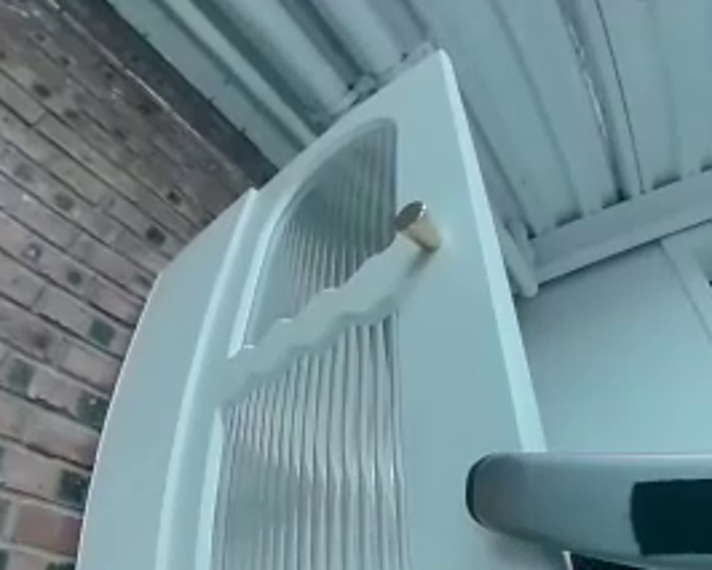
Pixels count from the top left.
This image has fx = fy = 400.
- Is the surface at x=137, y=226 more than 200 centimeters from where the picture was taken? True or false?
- False
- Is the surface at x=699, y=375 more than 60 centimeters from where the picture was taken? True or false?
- True
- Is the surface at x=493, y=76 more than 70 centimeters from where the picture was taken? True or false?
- True
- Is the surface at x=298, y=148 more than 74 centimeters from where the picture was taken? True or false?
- True
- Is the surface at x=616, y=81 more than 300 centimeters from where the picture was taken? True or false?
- False
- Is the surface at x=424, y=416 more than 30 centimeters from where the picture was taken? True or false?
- False
